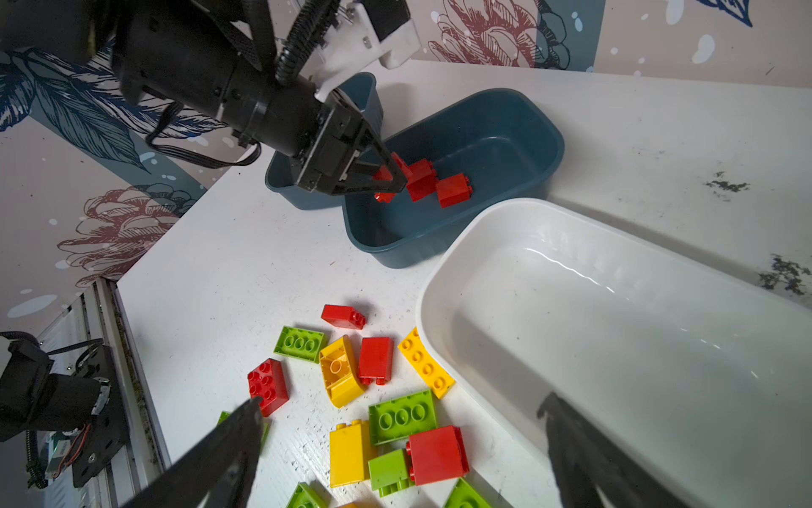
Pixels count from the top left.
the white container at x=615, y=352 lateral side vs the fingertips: right
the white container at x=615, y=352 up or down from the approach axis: down
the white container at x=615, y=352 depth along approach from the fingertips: 11.2 cm
